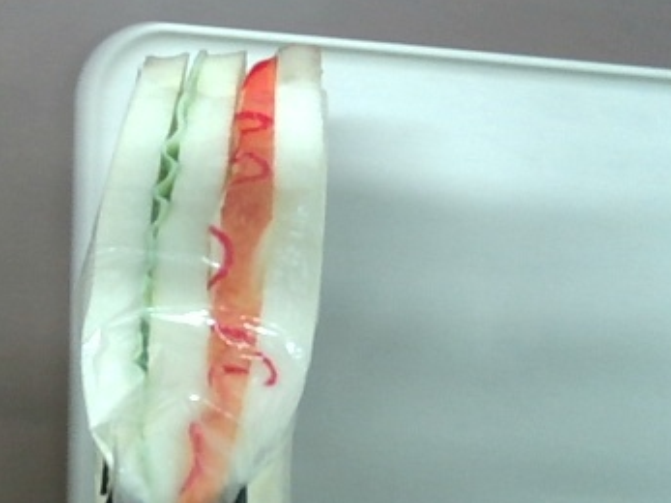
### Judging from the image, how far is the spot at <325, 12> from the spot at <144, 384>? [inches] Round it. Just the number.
8

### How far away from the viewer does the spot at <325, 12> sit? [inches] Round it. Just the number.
12

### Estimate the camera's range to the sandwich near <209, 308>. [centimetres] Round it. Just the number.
15

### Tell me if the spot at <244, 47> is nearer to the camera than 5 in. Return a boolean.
False

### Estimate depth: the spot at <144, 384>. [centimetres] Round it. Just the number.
14

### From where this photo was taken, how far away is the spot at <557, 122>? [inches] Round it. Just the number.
13

